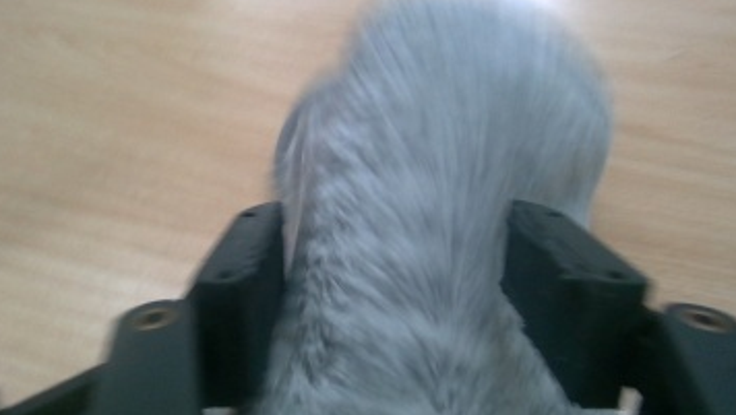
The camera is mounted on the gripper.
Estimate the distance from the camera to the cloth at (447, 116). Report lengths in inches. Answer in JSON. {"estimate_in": 4.8}
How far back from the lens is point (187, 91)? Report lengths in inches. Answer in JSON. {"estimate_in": 8.5}
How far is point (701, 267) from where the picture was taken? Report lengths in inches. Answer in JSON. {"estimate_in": 6.2}
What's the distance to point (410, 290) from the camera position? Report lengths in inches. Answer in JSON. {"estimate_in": 3.8}
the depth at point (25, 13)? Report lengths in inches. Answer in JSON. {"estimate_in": 10.2}
